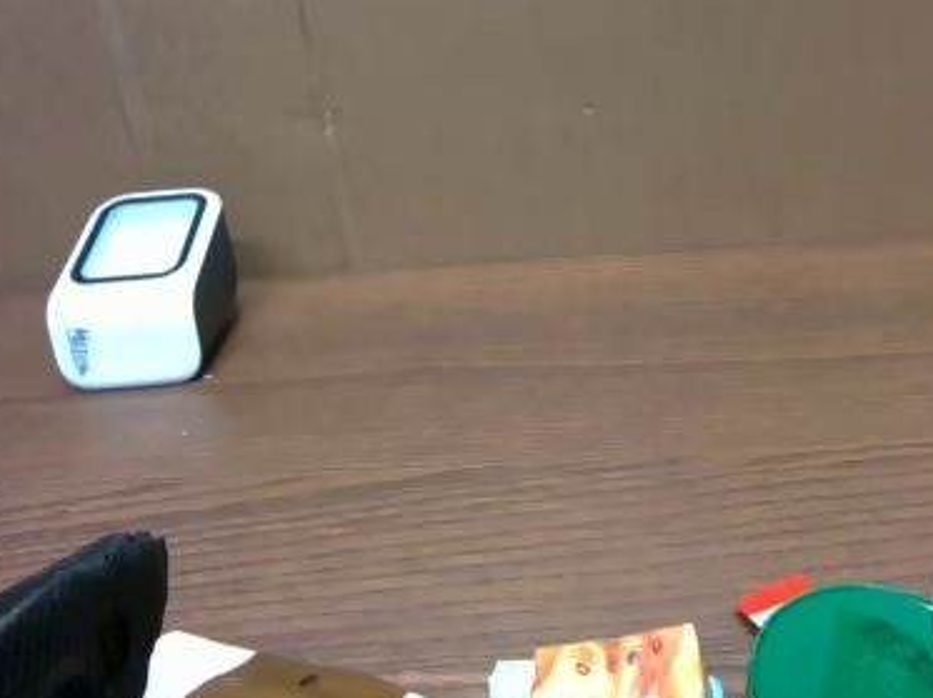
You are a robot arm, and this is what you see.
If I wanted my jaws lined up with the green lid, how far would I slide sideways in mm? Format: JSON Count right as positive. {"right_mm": 72}
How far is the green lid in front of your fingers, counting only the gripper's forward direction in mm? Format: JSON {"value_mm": 72}
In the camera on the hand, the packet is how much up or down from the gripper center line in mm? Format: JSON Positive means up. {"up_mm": -130}
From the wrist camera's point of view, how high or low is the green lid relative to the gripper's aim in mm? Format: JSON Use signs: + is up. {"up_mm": -94}
